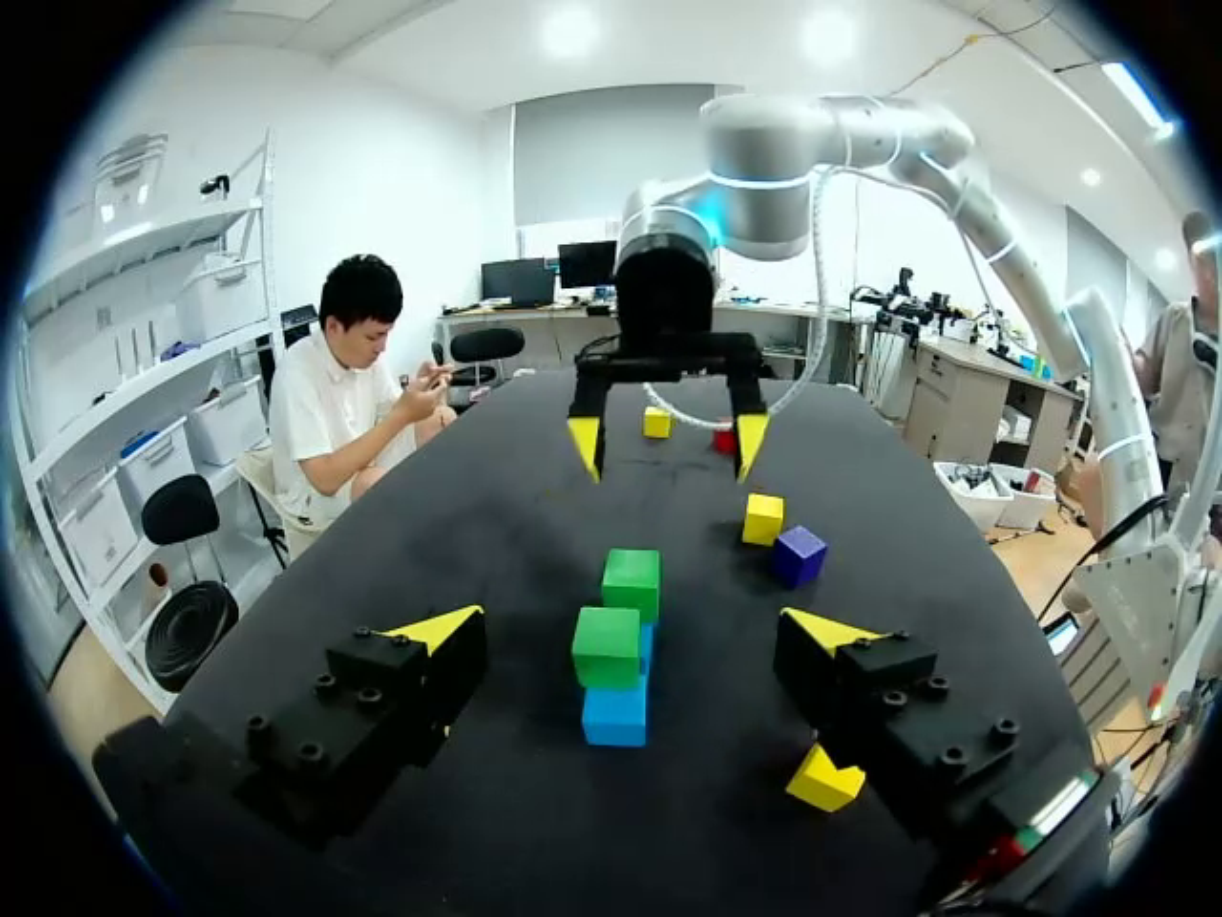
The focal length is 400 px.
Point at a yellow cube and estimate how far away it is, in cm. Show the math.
Position in the image: (766, 511)
Edge pixels: (760, 545), (767, 498)
Size in pixels = √((767 − 760)² + (545 − 498)²) = 48 px
Actual size ≈ 4.0 cm
Distance from the camera = focal length × actual size / size in pixels = 400 × 4.0 / 48 = 33.3 cm
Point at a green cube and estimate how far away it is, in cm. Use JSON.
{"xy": [608, 631], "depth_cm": 18.1}
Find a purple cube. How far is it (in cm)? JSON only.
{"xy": [799, 553], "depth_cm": 26.5}
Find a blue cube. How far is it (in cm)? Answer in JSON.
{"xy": [613, 715], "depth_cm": 16.5}
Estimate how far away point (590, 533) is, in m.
0.34
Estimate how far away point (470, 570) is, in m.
0.30
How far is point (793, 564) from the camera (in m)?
0.27
